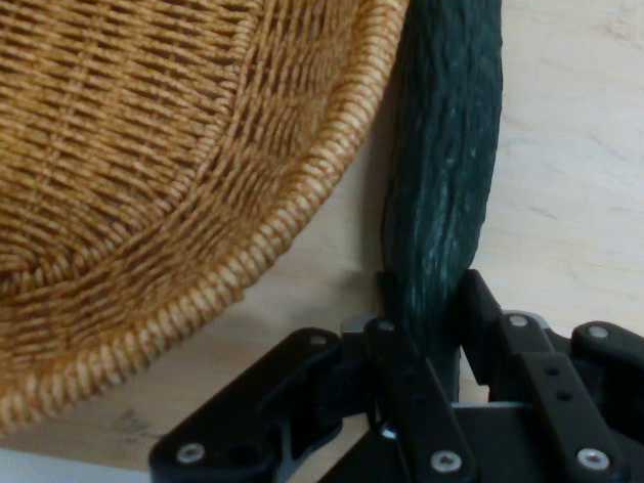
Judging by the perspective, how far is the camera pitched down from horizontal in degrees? 75
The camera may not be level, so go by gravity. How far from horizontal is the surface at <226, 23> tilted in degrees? 5
